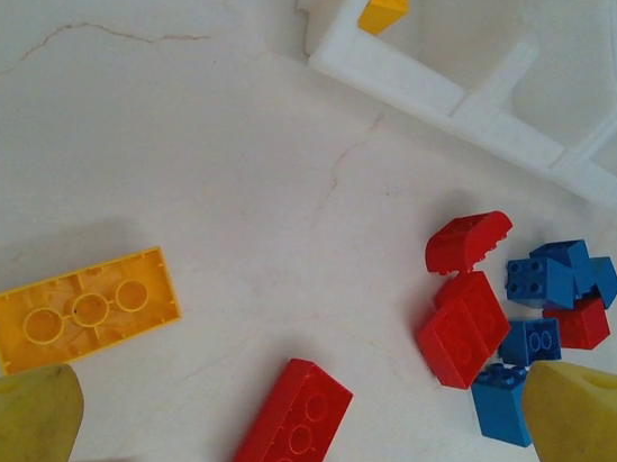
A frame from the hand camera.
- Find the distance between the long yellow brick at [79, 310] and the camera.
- 16.1 centimetres
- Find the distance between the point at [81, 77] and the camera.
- 19.0 centimetres
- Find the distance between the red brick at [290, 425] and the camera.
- 20.5 centimetres
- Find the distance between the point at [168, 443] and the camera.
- 19.2 centimetres
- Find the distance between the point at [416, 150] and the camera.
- 31.3 centimetres
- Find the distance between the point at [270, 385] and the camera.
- 22.4 centimetres
